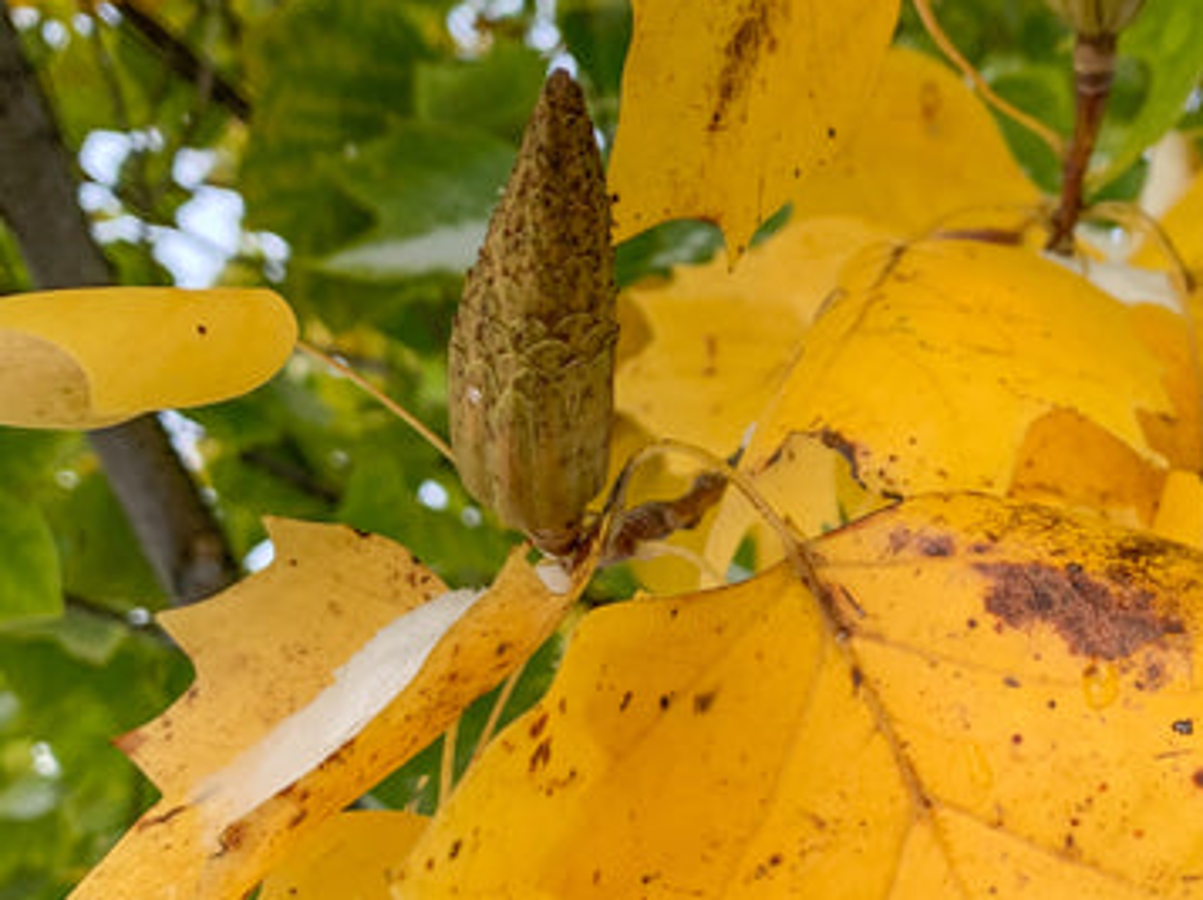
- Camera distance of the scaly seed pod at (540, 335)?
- 274 mm
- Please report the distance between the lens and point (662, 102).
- 288 mm
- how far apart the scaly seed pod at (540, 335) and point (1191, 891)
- 106 mm
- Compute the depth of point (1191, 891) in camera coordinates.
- 252 mm
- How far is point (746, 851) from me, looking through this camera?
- 264 mm
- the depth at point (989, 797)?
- 260 mm
